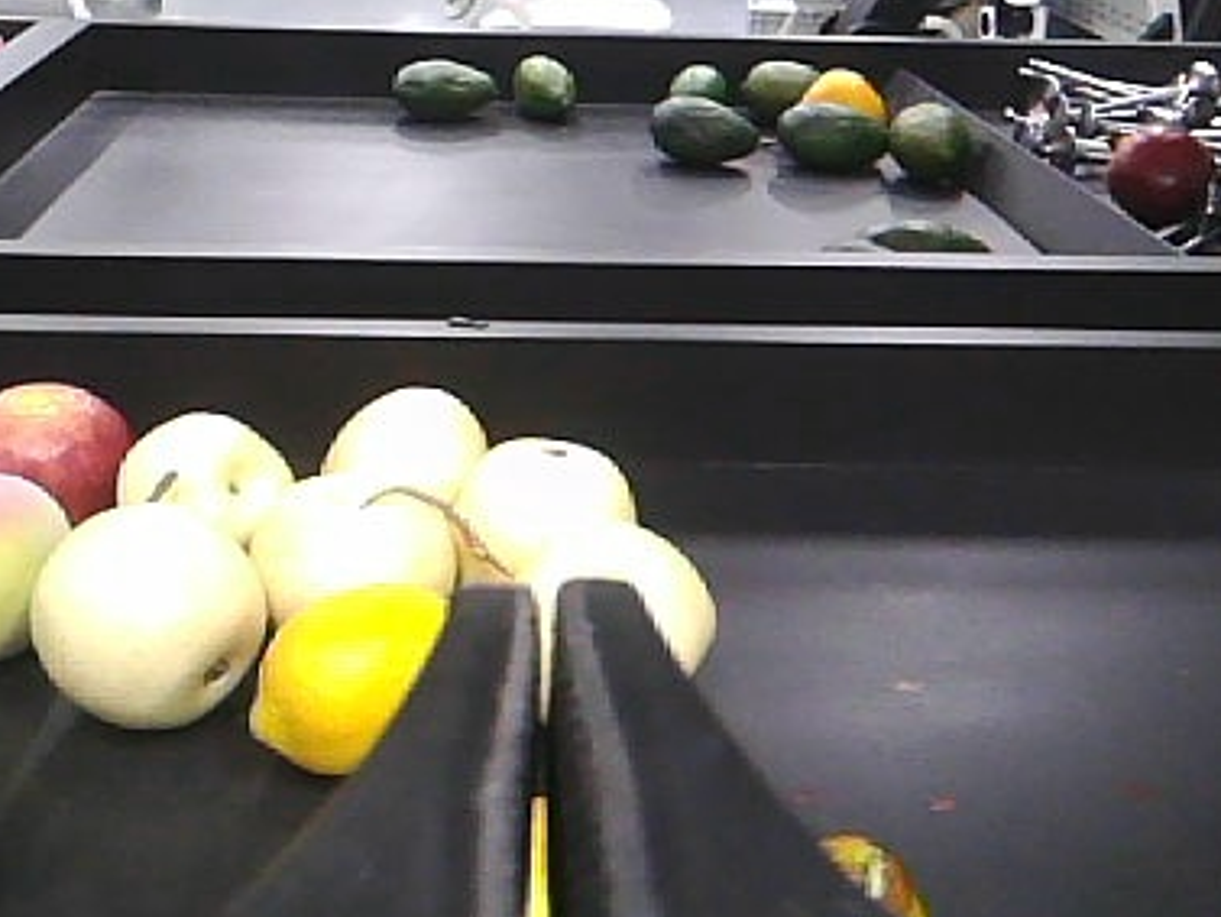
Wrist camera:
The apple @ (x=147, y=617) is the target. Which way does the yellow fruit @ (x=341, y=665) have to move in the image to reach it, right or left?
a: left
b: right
a
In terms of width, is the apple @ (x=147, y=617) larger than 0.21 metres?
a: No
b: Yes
a
